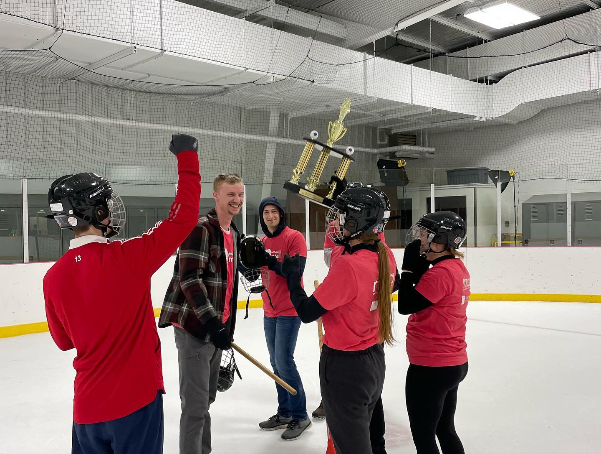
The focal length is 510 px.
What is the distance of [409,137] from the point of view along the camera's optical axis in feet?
40.8

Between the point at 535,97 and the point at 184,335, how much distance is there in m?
9.87

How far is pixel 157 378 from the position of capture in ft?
4.97

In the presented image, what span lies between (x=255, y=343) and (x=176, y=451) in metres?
2.66

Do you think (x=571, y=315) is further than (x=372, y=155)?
No

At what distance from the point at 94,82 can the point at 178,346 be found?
23.9 ft

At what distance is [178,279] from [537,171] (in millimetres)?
11034

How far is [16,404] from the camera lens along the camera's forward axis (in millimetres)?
3652

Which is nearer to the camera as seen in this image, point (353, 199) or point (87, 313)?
point (87, 313)

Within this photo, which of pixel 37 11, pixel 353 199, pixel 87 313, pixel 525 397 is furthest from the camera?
pixel 37 11

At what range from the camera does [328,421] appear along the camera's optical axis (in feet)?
6.10

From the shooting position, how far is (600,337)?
5723mm

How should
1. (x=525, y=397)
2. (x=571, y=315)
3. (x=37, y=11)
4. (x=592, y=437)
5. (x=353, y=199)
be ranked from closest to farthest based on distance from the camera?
(x=353, y=199), (x=592, y=437), (x=525, y=397), (x=37, y=11), (x=571, y=315)

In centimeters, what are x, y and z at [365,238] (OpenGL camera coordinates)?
(24, -4, -189)

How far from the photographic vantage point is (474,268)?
8.71 metres

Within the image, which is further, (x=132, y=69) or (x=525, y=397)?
(x=132, y=69)

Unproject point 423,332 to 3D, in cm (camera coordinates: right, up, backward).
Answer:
(52, -45, -216)

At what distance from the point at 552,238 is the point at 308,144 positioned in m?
7.61

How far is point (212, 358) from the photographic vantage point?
2.31 metres

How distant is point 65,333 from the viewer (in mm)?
1554

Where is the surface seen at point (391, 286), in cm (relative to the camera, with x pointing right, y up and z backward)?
(35, -23, -196)

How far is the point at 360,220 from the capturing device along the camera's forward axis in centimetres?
185

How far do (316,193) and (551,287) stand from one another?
7.09 m
